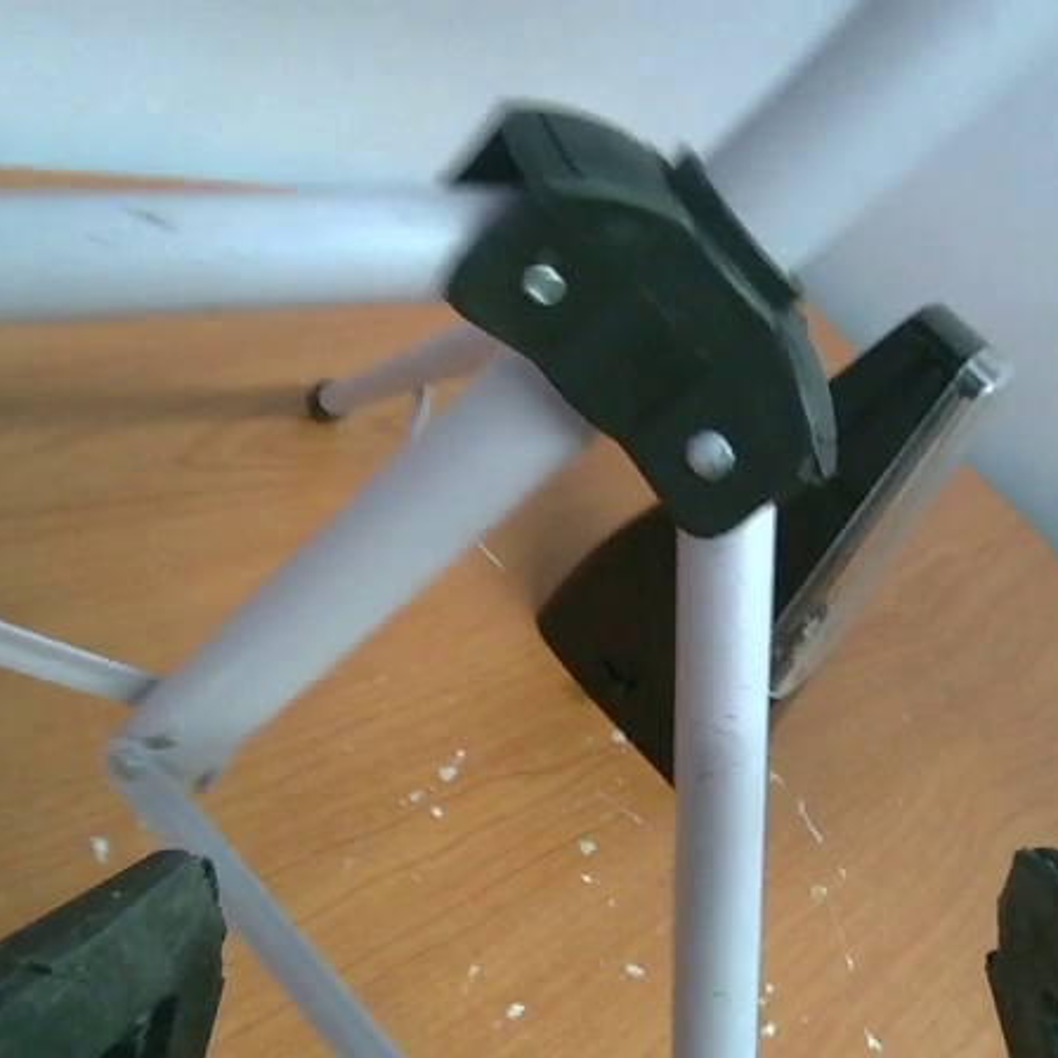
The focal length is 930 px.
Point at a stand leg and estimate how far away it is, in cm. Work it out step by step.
Pixel: (723, 572)
Opposite edges: (676, 817), (763, 820)
Apparent size = √((763 - 676)² + (820 - 817)²) = 87 px
Real size ≈ 1.3 cm
Depth = focal length · real size / apparent size = 930 · 1.3 / 87 = 13.9 cm
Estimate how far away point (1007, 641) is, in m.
0.595
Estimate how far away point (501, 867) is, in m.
0.326
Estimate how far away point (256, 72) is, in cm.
48.5
